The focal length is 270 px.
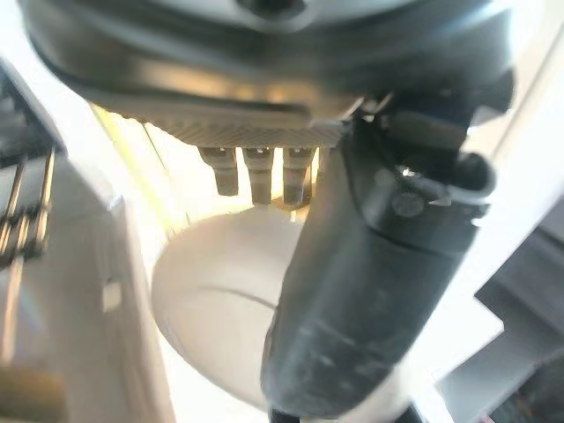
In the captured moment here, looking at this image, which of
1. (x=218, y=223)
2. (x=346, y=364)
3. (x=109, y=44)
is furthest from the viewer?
(x=218, y=223)

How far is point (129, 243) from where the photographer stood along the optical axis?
0.438 m

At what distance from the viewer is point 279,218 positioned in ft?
0.504

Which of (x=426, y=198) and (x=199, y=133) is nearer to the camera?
(x=426, y=198)

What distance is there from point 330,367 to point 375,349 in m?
0.015

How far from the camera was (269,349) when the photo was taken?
0.089 m

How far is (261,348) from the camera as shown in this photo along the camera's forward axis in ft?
0.575

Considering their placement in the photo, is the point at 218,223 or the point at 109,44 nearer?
the point at 109,44

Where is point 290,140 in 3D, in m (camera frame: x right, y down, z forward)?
(-0.001, -0.025, 0.082)

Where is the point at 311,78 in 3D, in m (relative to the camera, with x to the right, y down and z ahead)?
(0.003, -0.028, 0.052)

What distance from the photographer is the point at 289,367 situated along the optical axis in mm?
80

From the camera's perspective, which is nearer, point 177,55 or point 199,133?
point 177,55

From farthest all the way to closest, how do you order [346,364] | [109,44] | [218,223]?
[218,223]
[346,364]
[109,44]

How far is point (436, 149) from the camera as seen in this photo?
55 mm

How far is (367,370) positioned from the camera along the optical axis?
0.237ft

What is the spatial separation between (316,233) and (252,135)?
37mm

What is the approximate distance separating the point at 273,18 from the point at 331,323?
0.214 ft

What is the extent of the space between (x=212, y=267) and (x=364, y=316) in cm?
11.6

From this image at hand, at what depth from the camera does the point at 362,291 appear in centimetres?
6.1

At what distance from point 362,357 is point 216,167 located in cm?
10.3

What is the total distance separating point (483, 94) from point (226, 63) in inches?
1.96

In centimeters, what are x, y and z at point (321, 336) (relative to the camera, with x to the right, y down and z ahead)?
(0.7, 3.0, 7.1)

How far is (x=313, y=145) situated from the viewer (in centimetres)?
8.6
